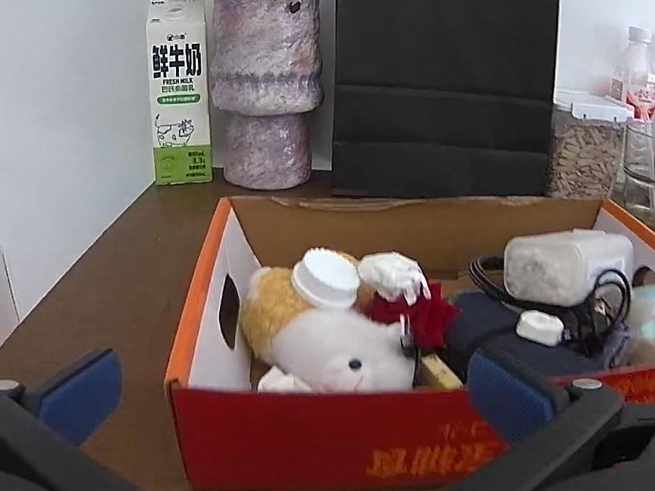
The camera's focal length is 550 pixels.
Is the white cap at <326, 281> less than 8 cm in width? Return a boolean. true
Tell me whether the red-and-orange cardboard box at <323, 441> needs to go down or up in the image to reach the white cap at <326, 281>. up
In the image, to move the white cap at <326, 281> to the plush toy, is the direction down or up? down
